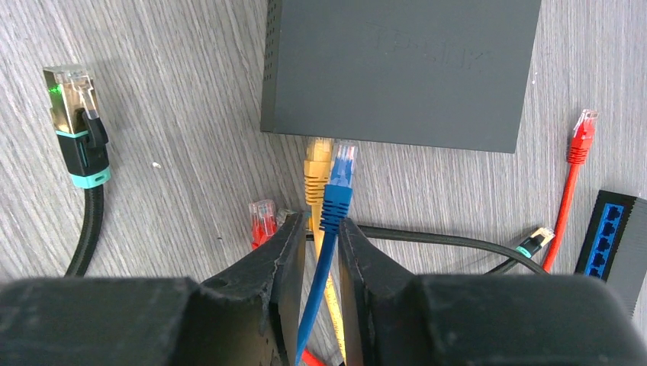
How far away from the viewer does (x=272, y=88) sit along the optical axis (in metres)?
0.144

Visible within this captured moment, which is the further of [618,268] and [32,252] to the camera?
[618,268]

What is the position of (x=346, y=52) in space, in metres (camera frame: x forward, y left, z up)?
(0.149, -0.010, 0.060)

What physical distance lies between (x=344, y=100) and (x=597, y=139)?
0.872 feet

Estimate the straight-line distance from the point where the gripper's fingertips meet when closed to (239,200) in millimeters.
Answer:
45

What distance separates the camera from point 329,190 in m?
0.142

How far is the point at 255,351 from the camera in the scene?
0.206ft

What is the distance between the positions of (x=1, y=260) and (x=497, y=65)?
257 mm

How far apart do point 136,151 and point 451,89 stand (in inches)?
6.27

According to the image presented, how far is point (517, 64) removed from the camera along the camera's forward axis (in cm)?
19.5

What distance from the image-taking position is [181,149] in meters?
0.152

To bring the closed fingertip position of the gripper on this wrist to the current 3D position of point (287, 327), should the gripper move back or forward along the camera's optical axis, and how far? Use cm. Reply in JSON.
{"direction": "back", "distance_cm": 5.2}

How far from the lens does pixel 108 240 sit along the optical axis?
0.479 feet

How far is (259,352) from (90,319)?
39 millimetres

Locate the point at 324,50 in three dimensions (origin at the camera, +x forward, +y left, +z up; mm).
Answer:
(145, 0, 59)

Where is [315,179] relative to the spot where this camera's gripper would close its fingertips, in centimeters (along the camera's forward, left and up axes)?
(1.4, 0.2, 1.9)

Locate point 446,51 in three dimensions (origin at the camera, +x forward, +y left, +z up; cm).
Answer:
(17.2, -6.4, 7.0)

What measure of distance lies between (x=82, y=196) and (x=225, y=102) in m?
0.073

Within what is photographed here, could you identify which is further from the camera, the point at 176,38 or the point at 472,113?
the point at 472,113

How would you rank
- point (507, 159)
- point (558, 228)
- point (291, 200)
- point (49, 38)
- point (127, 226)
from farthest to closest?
point (558, 228) → point (507, 159) → point (291, 200) → point (127, 226) → point (49, 38)

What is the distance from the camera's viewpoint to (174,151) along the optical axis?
150 millimetres

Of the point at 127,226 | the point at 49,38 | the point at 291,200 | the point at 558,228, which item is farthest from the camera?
the point at 558,228

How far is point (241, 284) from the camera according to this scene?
71 millimetres

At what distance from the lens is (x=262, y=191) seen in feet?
0.561

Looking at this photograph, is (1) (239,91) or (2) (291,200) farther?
(2) (291,200)

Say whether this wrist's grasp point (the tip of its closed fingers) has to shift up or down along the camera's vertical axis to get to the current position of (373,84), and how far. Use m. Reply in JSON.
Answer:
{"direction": "up", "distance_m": 0.065}

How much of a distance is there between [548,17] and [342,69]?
0.188m
